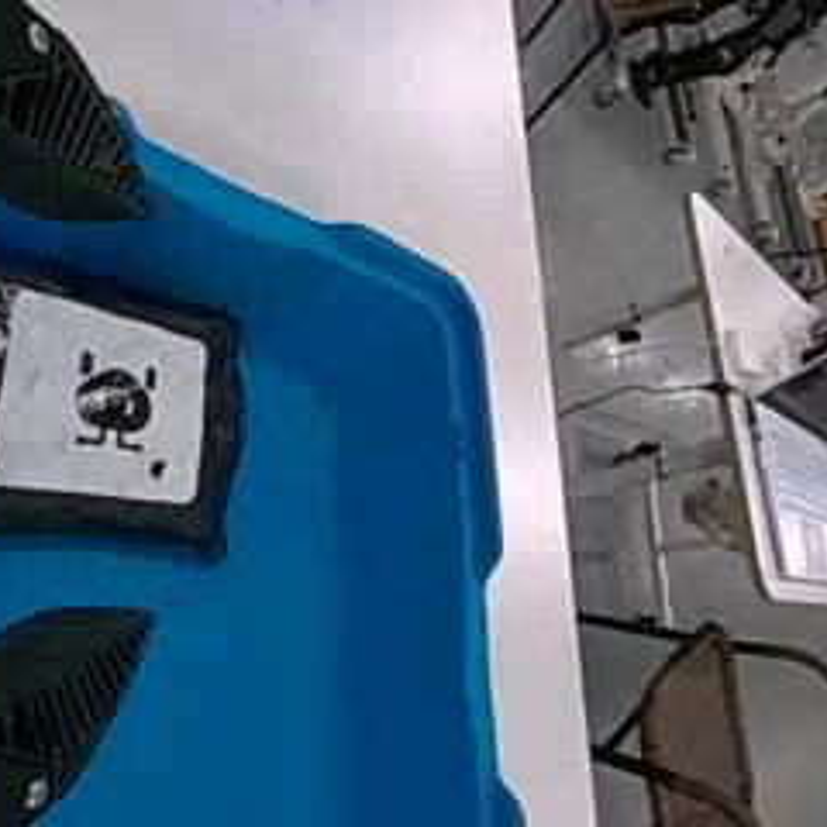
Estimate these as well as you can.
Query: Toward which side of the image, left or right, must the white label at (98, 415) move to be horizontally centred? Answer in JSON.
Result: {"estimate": "right"}
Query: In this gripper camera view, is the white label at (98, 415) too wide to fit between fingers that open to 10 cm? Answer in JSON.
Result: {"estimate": false}
